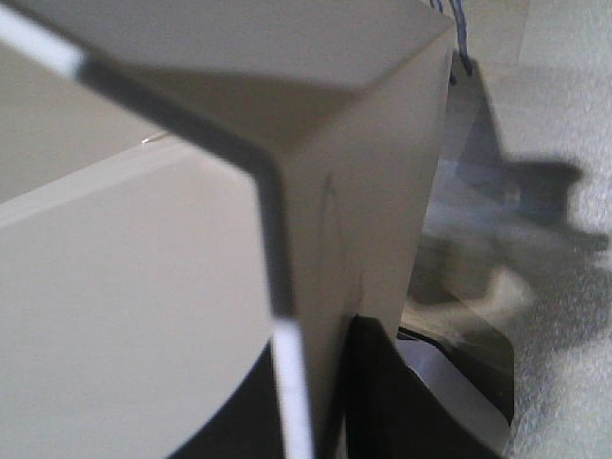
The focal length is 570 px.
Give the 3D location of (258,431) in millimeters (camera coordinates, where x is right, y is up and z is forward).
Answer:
(-6, -27, 77)

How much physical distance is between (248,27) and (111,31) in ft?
0.124

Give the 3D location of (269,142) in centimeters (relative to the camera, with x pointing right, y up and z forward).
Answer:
(-0.5, 1.1, 7.0)

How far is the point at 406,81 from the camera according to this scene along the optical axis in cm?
12.9

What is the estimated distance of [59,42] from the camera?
70 millimetres

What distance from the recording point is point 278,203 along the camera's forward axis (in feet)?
0.225

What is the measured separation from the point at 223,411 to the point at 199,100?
1.72 inches

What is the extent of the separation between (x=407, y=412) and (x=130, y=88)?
5.7cm

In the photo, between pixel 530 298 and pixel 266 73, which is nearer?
pixel 266 73

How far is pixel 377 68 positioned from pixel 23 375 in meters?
0.227

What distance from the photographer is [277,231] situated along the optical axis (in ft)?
0.230

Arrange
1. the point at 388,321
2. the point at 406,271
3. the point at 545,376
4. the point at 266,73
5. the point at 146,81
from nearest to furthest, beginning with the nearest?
the point at 146,81 → the point at 266,73 → the point at 388,321 → the point at 406,271 → the point at 545,376

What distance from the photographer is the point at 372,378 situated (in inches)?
3.61

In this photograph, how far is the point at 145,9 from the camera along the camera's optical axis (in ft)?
0.336

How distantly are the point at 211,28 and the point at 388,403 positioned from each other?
0.239 ft

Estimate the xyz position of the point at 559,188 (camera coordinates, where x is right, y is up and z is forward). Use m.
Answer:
(0.283, 0.046, 0.635)

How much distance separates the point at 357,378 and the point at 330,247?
2.2 cm

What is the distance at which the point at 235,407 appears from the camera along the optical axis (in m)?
0.084

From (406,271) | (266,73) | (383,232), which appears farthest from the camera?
(406,271)

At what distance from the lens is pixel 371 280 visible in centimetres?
14.0

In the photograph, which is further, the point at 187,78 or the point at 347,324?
the point at 347,324

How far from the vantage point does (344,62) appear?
11.4cm

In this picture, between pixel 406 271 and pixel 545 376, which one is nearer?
pixel 406 271
